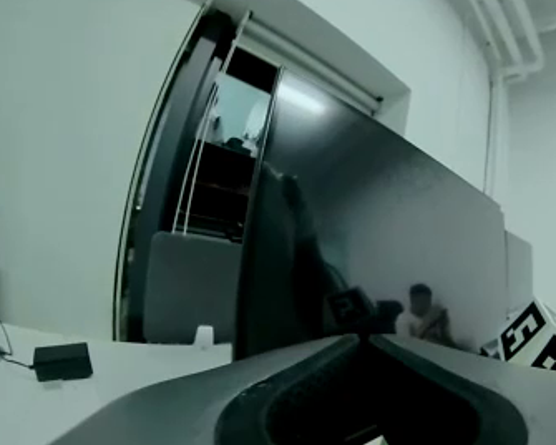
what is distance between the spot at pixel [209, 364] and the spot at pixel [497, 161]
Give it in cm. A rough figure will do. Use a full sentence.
A straight line from the spot at pixel [209, 364] to the spot at pixel [497, 161] would be 204 cm long.

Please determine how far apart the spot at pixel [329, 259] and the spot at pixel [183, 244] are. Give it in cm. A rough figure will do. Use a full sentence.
Between the spot at pixel [329, 259] and the spot at pixel [183, 244], the distance is 41 cm.

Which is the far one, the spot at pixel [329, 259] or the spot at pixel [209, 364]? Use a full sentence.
Of the pair the spot at pixel [329, 259] and the spot at pixel [209, 364], the one farther out is the spot at pixel [209, 364].

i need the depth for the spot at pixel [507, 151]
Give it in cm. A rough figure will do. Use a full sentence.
The camera sees the spot at pixel [507, 151] at a depth of 141 cm.

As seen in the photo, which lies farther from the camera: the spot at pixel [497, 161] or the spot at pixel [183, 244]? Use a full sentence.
Seen from the camera, of the spot at pixel [497, 161] and the spot at pixel [183, 244] the further one is the spot at pixel [497, 161].

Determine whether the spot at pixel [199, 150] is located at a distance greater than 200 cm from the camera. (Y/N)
N.

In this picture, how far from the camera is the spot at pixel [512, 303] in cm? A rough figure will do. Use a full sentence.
The spot at pixel [512, 303] appears at a camera distance of 72 cm.

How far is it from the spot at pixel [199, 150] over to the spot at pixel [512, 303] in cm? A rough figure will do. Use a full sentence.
The distance from the spot at pixel [199, 150] to the spot at pixel [512, 303] is 136 cm.

